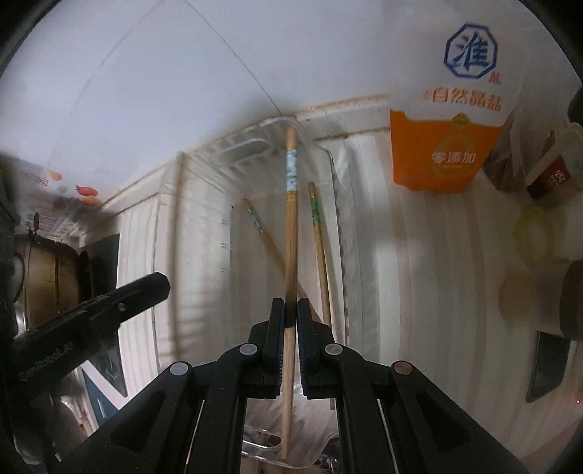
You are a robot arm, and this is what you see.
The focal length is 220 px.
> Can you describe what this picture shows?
A dark gripper reaches over a white container holding a few thin wooden sticks, with plastic packaging and other items around it.
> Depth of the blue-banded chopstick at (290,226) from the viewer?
12.5 cm
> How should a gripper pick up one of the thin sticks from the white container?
Pinch it gently near its upper end.
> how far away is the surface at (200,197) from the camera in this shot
30.5 cm
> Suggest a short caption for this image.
Gripper above sticks in a white container
